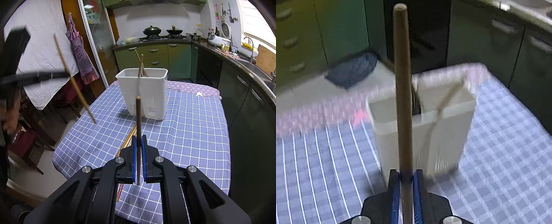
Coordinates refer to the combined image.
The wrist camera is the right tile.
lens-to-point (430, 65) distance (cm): 144.1
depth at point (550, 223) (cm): 32.2
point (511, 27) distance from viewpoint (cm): 84.6
